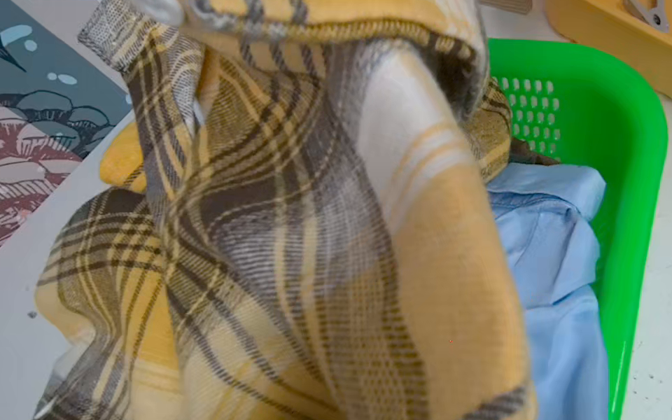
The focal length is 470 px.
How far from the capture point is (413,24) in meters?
0.085

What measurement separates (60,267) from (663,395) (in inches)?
13.51

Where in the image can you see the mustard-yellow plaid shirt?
[295,227]

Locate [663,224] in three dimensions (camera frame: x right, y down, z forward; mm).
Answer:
(218, 8, 274)

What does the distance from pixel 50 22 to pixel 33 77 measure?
0.057 m

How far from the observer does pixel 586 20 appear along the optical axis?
327 millimetres

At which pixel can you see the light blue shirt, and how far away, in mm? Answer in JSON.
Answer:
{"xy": [556, 272], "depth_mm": 191}

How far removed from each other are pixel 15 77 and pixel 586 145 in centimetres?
58.3

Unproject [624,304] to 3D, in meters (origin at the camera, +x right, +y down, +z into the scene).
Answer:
(0.124, 0.038, 0.180)

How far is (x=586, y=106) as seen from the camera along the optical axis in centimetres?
25.6

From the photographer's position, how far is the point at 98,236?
27.9 cm

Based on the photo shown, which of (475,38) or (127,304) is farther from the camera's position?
(127,304)

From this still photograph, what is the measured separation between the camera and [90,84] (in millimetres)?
632

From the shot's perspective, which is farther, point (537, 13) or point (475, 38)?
point (537, 13)

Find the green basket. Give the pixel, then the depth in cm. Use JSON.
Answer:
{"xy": [646, 162], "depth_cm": 20.5}

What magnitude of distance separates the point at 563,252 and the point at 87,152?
1.964 feet

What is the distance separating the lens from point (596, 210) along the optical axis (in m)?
0.218

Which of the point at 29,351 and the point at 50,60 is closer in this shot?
the point at 29,351

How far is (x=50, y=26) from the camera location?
59.4cm

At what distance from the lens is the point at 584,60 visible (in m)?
0.251
